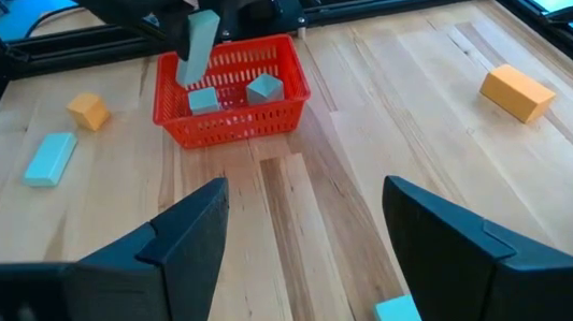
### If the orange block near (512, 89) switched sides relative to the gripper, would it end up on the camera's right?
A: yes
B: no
B

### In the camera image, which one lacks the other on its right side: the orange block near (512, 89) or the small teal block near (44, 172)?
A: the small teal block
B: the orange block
B

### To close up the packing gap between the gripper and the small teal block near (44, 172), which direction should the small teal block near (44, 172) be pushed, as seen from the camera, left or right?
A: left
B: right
B

